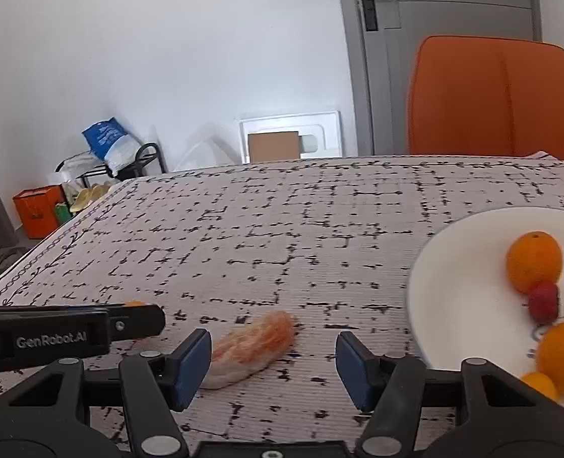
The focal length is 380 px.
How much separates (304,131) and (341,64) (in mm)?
350

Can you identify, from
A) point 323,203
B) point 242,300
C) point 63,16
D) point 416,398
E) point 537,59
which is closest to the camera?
point 416,398

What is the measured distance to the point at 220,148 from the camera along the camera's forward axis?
1813 mm

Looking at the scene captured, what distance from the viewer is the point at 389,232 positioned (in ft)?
0.970

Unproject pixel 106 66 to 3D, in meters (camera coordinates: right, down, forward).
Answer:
(-0.916, -0.869, 1.705)

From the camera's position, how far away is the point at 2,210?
6.915ft

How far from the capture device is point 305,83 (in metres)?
1.581

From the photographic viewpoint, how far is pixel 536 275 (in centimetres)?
19.0

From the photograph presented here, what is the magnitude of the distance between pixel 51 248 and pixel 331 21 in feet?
4.768

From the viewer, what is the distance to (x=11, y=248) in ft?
7.076

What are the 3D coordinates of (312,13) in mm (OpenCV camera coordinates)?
(135, -919, 1417)

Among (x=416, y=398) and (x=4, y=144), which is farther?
(x=4, y=144)

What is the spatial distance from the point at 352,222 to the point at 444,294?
0.453 feet

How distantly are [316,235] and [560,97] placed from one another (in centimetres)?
64.7

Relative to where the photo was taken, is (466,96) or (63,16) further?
(63,16)

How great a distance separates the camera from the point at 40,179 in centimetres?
215.1

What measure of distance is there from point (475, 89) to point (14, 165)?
2730mm

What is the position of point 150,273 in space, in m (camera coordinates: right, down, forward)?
(-0.109, 0.036, 0.297)

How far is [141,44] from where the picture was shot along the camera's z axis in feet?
5.311

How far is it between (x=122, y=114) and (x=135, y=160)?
347mm

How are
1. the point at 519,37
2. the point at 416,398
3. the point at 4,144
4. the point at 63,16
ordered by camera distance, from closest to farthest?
1. the point at 416,398
2. the point at 519,37
3. the point at 63,16
4. the point at 4,144

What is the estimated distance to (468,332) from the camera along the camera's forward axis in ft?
0.611
